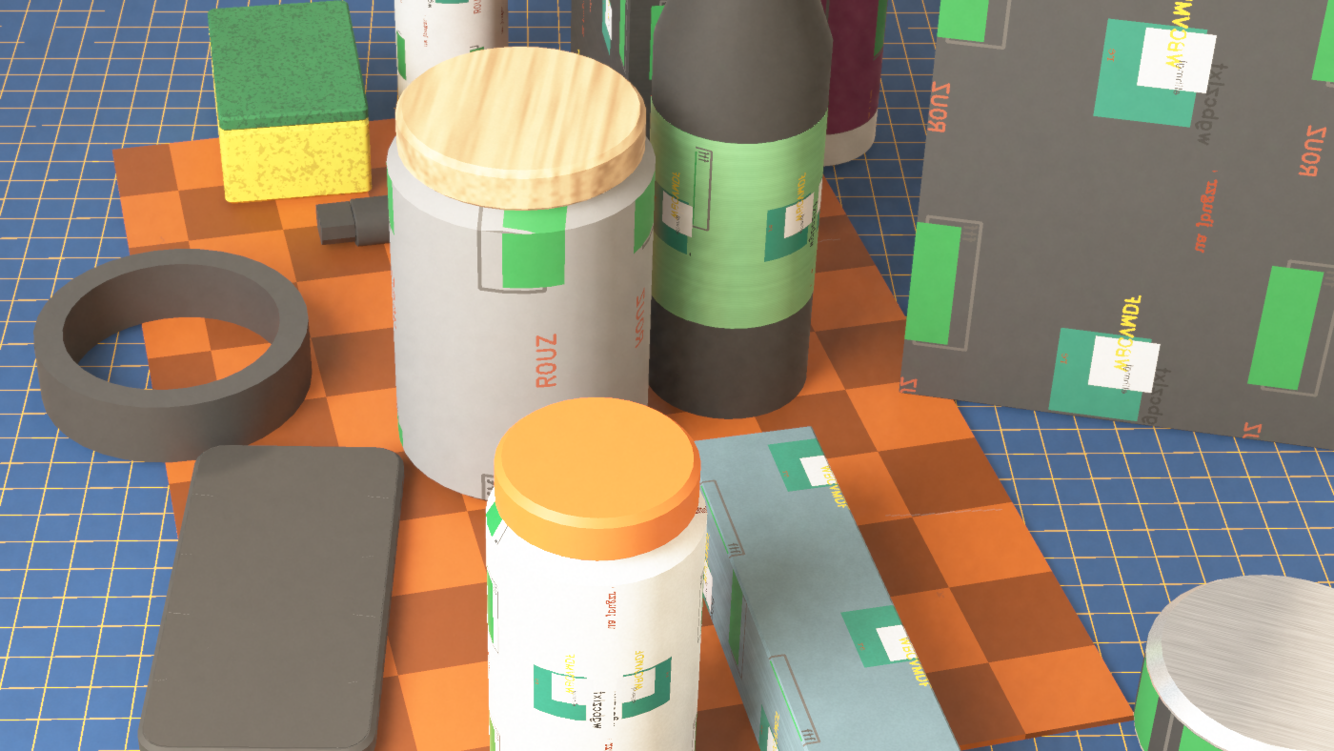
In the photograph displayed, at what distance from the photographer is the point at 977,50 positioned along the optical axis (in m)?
0.83

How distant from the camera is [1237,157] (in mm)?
835

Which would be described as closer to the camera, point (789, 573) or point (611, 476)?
point (611, 476)

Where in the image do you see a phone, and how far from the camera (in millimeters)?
(277, 602), 806 millimeters

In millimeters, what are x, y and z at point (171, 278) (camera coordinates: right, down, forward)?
(-182, -36, 931)

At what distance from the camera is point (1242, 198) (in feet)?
2.77

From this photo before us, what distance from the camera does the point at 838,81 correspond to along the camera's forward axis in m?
1.02

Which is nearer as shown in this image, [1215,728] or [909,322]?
[1215,728]

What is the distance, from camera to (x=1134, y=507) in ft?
2.87

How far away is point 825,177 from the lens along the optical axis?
1.04 m

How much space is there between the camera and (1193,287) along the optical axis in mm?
868

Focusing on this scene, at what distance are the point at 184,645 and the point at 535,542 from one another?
0.17 meters

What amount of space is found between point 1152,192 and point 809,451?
147 millimetres

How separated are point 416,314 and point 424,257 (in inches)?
0.99

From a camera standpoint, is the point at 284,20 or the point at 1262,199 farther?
the point at 284,20

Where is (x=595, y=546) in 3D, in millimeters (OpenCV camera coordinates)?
(-19, 45, 670)

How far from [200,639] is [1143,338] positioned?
1.114 feet

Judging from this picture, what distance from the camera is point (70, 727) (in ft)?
2.54
